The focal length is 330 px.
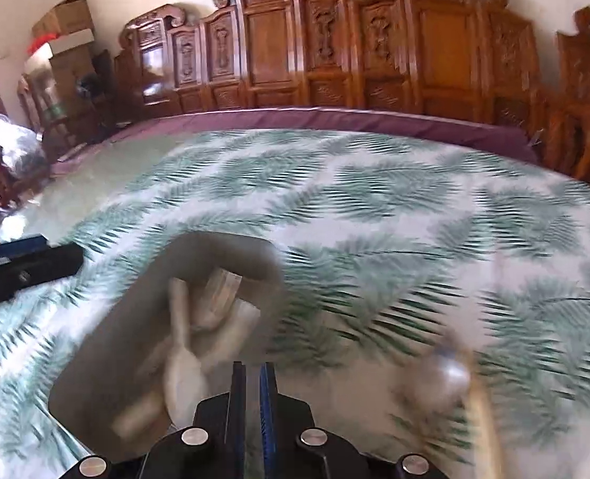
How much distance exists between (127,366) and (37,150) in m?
1.805

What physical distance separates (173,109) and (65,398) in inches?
65.32

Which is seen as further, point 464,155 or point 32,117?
point 32,117

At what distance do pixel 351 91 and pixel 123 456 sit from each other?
1286 mm

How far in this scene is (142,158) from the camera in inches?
27.18

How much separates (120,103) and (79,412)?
1.998m

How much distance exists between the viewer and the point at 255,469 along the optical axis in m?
0.170

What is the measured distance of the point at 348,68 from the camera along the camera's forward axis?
1134 mm

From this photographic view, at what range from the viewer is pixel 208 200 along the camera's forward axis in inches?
18.17

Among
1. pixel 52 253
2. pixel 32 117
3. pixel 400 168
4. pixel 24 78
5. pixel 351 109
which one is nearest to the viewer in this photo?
pixel 52 253

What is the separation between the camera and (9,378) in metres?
0.230

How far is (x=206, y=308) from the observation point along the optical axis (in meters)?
0.282

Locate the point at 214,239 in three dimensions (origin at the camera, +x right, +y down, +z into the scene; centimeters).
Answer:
(-7.4, -0.1, 29.5)

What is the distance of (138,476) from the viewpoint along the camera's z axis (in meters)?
0.057

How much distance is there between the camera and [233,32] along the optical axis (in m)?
1.251

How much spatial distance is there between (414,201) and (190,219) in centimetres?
29.6

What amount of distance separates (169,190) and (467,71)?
3.544ft

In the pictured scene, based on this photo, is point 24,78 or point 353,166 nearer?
point 353,166

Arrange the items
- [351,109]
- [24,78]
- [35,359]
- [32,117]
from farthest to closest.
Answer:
[32,117]
[24,78]
[351,109]
[35,359]

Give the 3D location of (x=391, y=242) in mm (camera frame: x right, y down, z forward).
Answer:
(104, 1, 342)

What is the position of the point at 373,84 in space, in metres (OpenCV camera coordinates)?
(0.311, -0.595, 1.119)

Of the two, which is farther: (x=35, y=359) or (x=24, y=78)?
(x=24, y=78)

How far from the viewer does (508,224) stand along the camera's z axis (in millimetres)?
353
